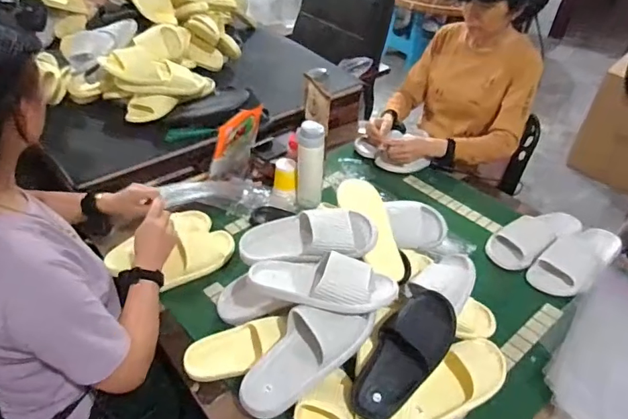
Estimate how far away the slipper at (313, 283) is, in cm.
84.2
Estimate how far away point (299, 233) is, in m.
0.873
